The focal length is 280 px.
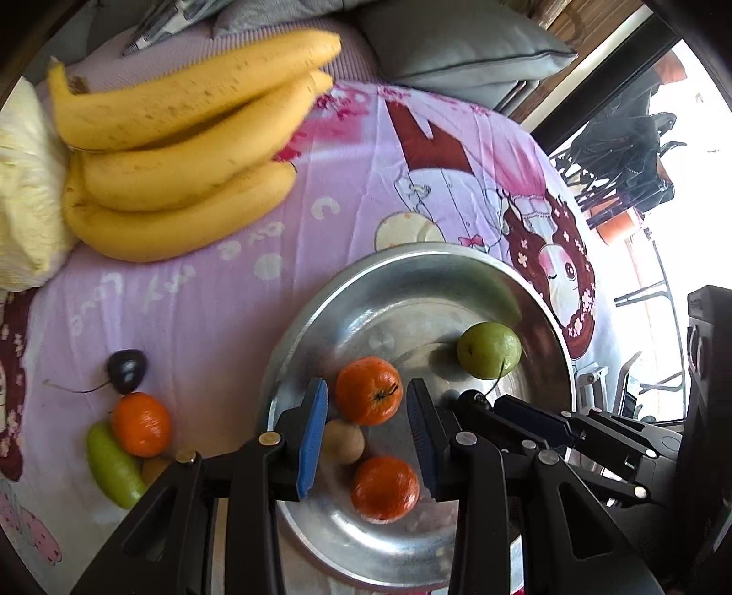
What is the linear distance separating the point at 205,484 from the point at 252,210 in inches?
6.29

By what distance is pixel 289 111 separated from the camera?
0.445 feet

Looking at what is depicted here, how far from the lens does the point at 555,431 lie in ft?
0.400

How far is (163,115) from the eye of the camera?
87 millimetres

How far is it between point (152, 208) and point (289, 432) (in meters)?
0.142

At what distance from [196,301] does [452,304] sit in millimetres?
174

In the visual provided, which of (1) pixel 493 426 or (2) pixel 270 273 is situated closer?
(1) pixel 493 426

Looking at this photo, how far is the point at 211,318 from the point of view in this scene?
0.152 metres

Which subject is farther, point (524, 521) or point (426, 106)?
point (426, 106)

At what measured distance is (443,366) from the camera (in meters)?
0.188

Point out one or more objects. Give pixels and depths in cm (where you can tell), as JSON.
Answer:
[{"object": "small brown fruit", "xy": [343, 441], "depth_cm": 13.8}, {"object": "steel bowl", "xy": [434, 251], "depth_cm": 16.7}, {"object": "green oblong fruit", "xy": [112, 467]}, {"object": "cherry", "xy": [127, 370], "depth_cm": 11.2}]

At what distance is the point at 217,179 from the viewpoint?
5.02 inches

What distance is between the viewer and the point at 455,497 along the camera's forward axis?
0.067 metres

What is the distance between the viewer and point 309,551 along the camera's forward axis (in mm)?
106

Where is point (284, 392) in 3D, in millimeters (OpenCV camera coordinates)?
(-40, 39, 131)

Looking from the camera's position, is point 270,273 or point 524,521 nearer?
point 524,521

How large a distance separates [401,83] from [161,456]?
17.75 inches

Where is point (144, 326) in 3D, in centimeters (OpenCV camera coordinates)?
(-13.9, 0.7, 13.7)
